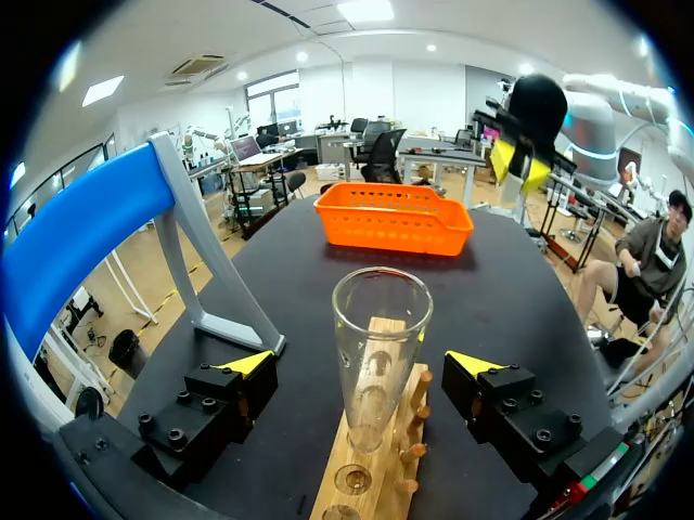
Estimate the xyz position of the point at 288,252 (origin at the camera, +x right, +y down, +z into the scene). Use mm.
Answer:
(-138, -36, 442)

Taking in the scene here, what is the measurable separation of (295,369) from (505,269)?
0.397 m

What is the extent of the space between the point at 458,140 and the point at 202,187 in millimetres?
5190

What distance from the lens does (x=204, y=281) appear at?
1601 millimetres

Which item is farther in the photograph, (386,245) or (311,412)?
(386,245)

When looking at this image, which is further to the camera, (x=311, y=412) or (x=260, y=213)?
(x=260, y=213)

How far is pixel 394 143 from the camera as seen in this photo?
1.361 metres

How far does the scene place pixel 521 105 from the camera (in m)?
0.158

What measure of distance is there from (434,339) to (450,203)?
32.9cm

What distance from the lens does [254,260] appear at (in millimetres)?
428

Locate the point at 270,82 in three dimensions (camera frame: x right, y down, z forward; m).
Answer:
(-2.206, -4.726, 4.010)

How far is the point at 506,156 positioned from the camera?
0.159 metres

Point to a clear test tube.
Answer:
(380, 347)

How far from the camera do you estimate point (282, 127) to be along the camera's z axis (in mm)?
4525

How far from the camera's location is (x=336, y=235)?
43.7cm

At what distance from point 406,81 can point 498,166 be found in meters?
5.228

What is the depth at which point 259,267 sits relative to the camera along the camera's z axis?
1.347 ft
